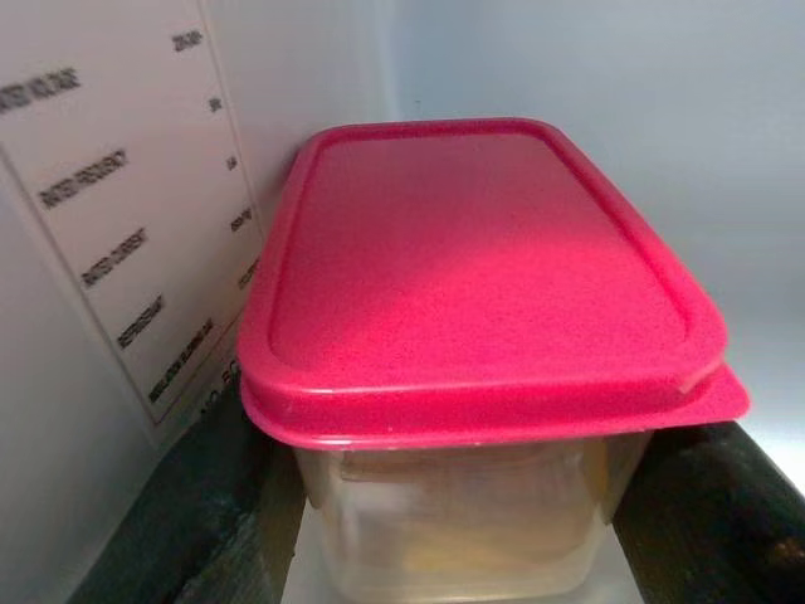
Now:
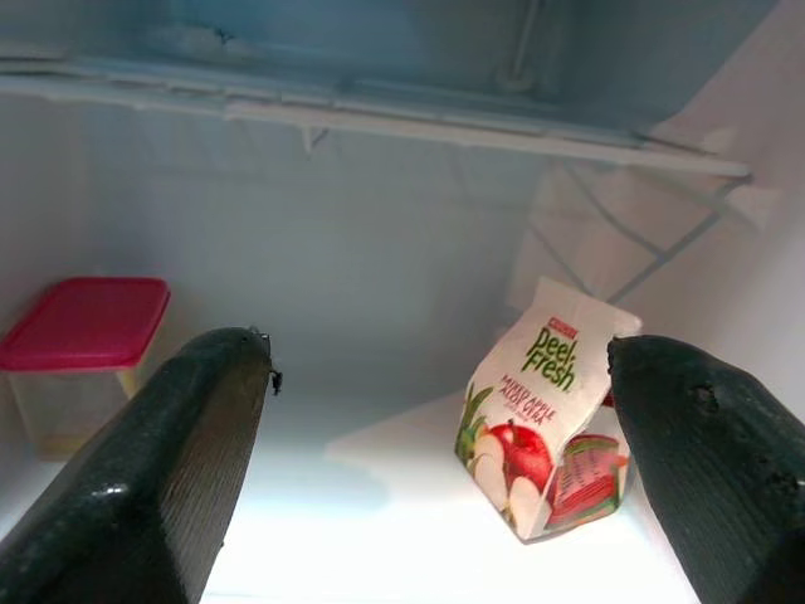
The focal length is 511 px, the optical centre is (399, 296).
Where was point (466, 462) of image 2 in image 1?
out of view
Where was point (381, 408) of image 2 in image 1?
out of view
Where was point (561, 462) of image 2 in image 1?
out of view
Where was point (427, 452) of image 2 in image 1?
out of view
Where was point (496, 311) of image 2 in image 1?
out of view
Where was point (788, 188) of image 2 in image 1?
out of view
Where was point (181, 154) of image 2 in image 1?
out of view
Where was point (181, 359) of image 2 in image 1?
on the gripper
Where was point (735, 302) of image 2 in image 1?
out of view
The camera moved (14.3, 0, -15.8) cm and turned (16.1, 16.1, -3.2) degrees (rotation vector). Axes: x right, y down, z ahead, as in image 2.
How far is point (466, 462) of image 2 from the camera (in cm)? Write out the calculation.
Match in image 1: out of view, so can't triangulate
Depth ≈ 28.9 cm
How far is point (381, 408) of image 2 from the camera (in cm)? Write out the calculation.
Match in image 1: out of view, so can't triangulate
Depth ≈ 33.8 cm
